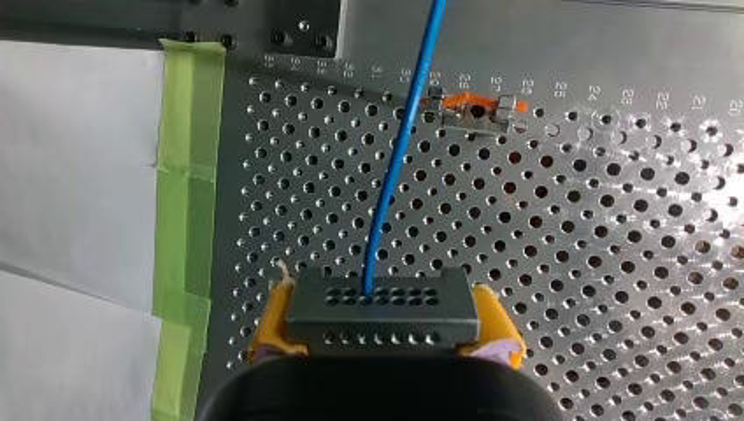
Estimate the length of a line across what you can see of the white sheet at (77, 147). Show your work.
True span ~ 19.9 cm
Opposite edges: (70, 288), (82, 48)
Apparent span = sqrt((82 - 70)**2 + (288 - 48)**2) = 240 px
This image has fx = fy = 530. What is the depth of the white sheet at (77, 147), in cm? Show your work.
Distance = focal length * true span / apparent span = 530 * 19.9 / 240 = 43.9 cm
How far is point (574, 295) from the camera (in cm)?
35.2
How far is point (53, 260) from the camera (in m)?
0.46
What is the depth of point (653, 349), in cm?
34.5
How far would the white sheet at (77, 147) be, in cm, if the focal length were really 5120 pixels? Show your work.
Distance = focal length * true span / apparent span = 5120 * 19.9 / 240 = 424.5 cm
